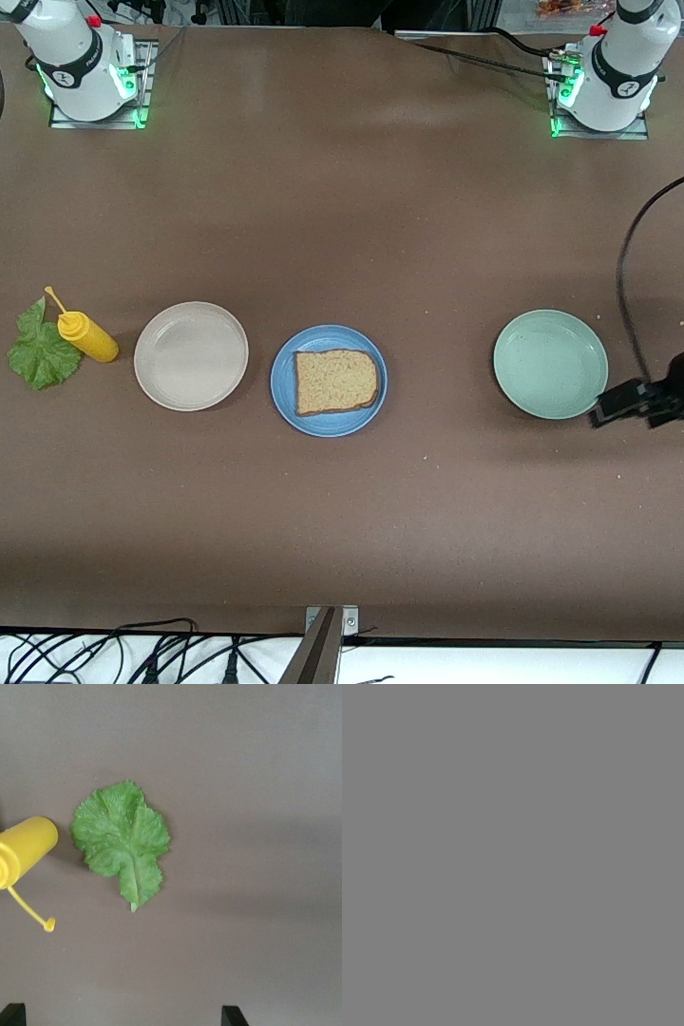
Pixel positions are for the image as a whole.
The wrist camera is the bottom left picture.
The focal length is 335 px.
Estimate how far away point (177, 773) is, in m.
0.400
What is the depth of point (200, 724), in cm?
37.8
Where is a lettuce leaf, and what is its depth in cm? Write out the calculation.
Location: (123, 839)
Edges: (89, 795), (160, 886)
Size in pixels = √((160 - 89)² + (886 - 795)²) = 115 px
Real size ≈ 14.5 cm
Distance from the camera = focal length × real size / size in pixels = 335 × 14.5 / 115 = 42.2 cm
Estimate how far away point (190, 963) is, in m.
0.506
